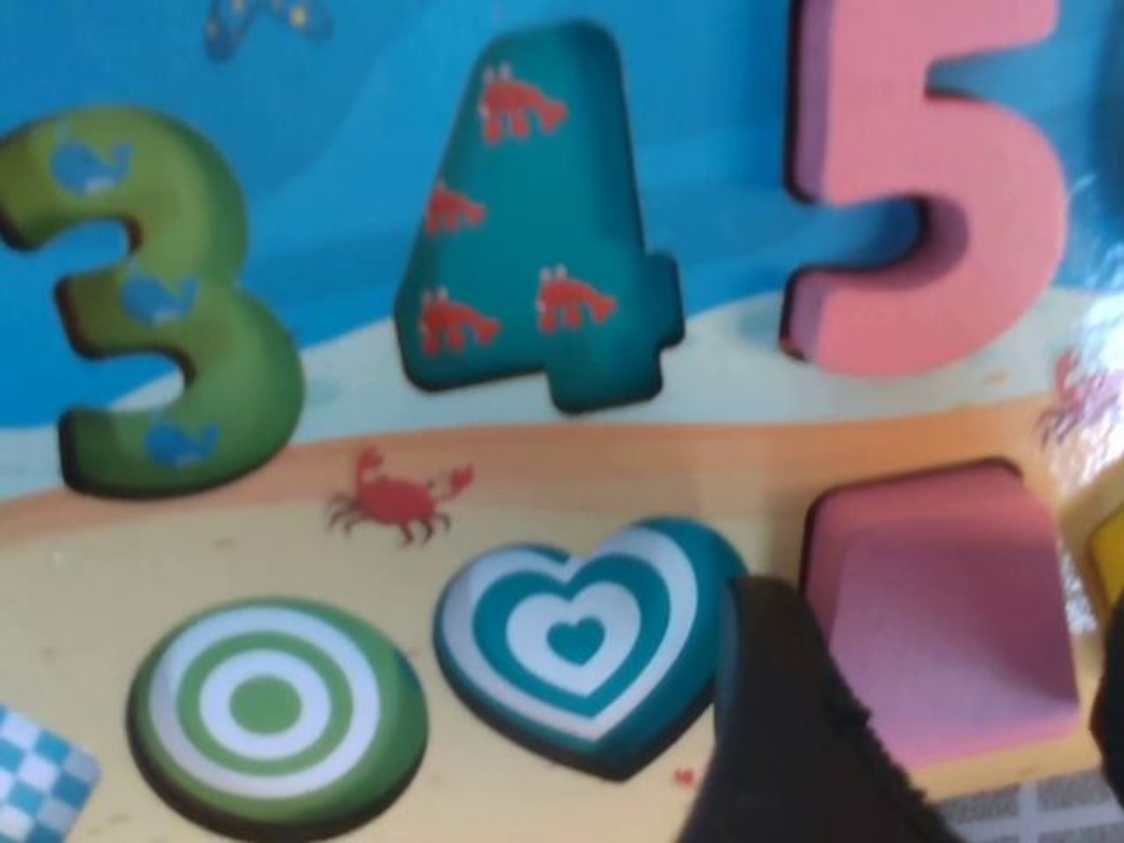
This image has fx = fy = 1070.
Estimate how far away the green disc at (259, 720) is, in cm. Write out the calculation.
Real span ≈ 3.5 cm
Edge pixels: (129, 720), (427, 720)
Apparent span = 427 - 129 = 298 px
Depth = focal length · real span / apparent span = 1070 · 3.5 / 298 = 12.6 cm
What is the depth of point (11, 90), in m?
0.100
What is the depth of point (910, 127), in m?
0.100
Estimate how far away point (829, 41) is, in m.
0.097
